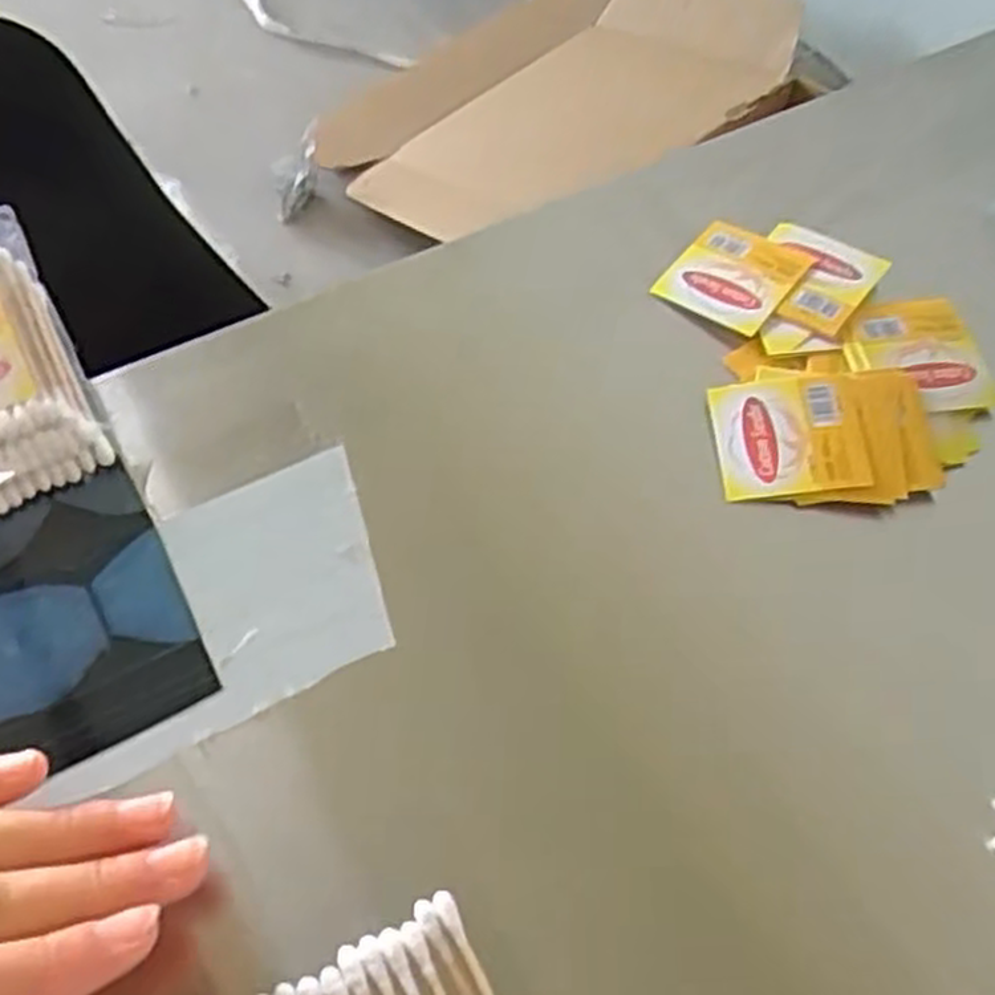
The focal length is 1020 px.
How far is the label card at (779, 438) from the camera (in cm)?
31.3
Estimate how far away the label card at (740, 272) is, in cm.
34.7
